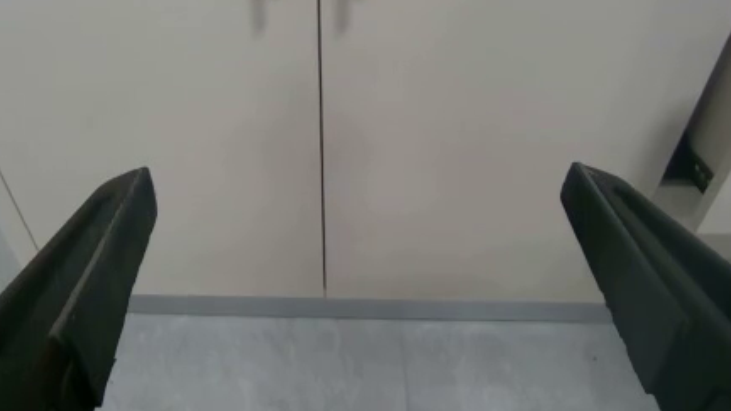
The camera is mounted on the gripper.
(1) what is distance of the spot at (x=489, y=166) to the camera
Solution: 0.667 m.
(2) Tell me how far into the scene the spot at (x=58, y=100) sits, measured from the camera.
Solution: 0.591 m.
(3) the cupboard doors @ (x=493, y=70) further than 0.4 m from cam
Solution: Yes.
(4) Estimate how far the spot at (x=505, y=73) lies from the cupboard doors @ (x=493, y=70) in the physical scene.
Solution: 0.013 m.
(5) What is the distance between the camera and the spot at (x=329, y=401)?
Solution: 0.802 m.
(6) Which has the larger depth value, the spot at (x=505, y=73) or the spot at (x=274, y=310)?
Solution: The spot at (x=274, y=310).
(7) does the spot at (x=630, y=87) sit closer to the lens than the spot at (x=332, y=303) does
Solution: Yes.
